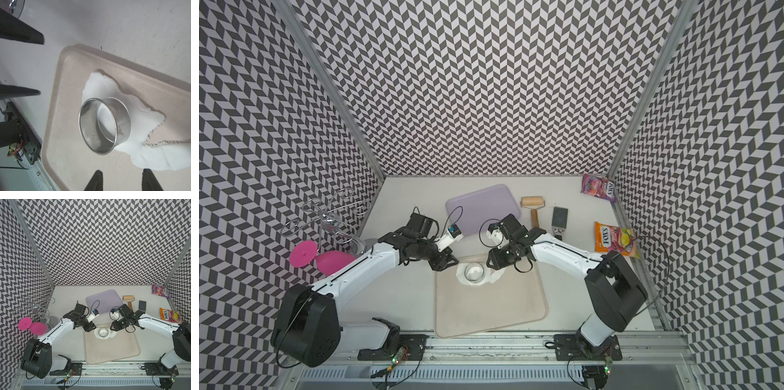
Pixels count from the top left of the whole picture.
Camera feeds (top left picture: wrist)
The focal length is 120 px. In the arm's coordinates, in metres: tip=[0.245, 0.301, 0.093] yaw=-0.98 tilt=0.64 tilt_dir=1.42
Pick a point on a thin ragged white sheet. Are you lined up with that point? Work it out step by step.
Thin ragged white sheet: pixel (166, 156)
Spot straight below the gripper: (142, 141)
Offset right in the picture ≈ 0.030 m
Offset up in the picture ≈ -0.012 m
Picture right, in the arm's axes = (cos(yaw), sin(yaw)) = (cos(-0.98), sin(-0.98)) = (0.557, -0.830)
Picture up, in the arm's axes = (-sin(yaw), cos(yaw)) = (0.830, 0.557)
Move = offset right · picture right + offset up · picture up = 0.030 · (0.557, -0.830) + (-0.012) · (0.830, 0.557) = (0.007, -0.032) m
New position = tip + move = (0.245, 0.301) + (0.007, -0.032) = (0.252, 0.269) m
Distance to move = √(0.007² + (-0.032)²) = 0.033 m
Lined up (within 0.02 m)? 0.033 ≥ 0.02, so no
